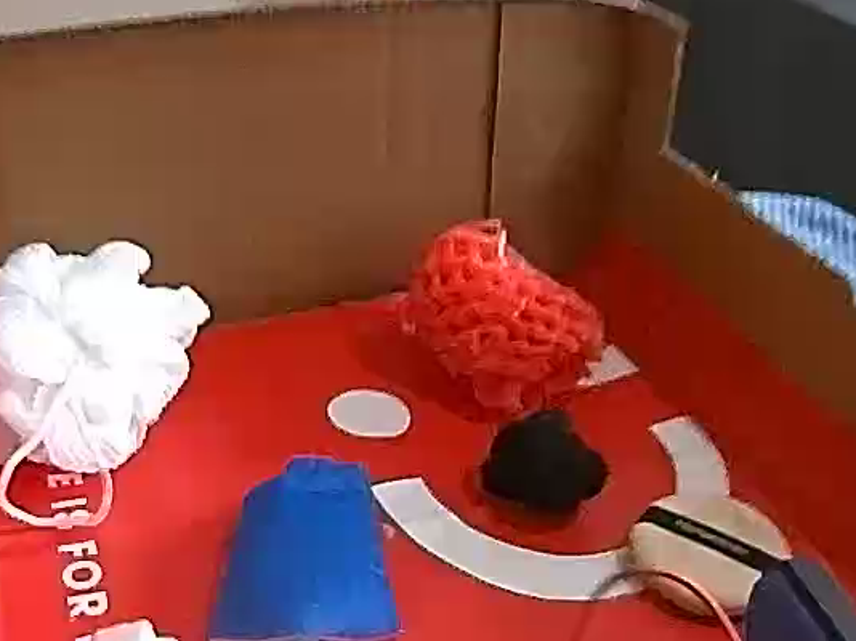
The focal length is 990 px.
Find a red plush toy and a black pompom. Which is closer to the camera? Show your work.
Red plush toy: pixel (499, 321), depth ≈ 36.8 cm
Black pompom: pixel (544, 467), depth ≈ 31.9 cm
Depths: 31.9 < 36.8
Closer: black pompom
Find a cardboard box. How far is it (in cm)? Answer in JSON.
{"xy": [286, 154], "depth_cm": 40.0}
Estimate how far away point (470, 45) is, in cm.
40.3
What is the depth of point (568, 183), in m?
0.453
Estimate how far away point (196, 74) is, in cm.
37.0
